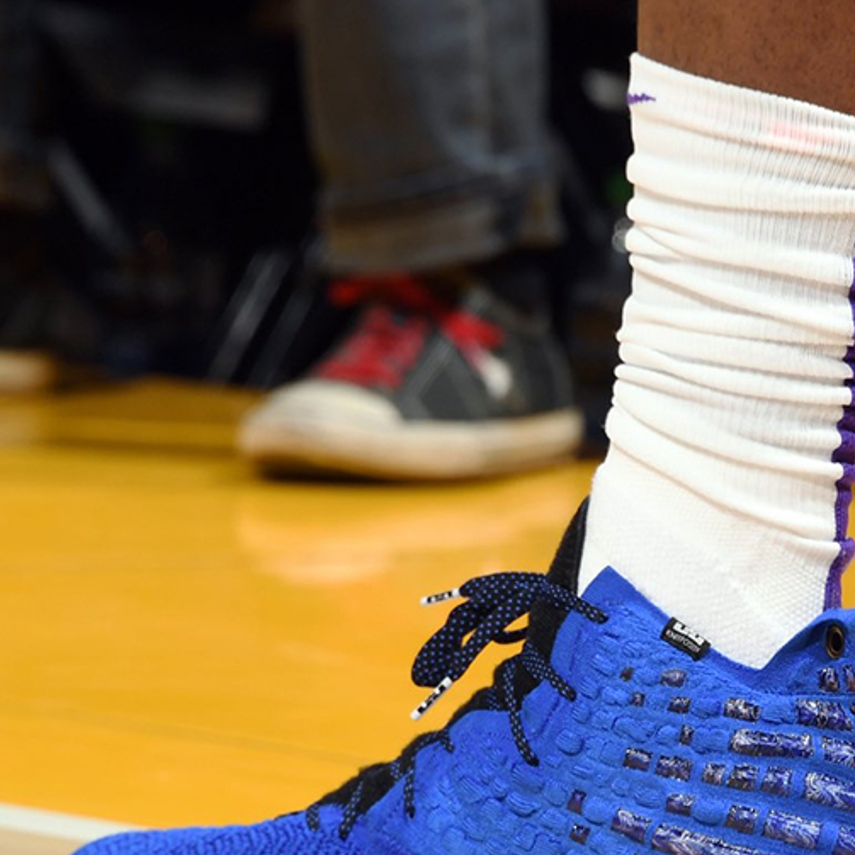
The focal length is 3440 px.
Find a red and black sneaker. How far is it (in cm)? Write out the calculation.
Position in the image: (424, 391)
Edge pixels: (247, 415), (566, 371)
Size in pixels = √((566 - 247)² + (415 - 371)²) = 322 px
Real size ≈ 29.6 cm
Depth = focal length × real size / size in pixels = 3440 × 29.6 / 322 = 316.2 cm
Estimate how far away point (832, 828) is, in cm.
129.7
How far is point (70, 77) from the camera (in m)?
4.357
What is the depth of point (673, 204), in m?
1.332
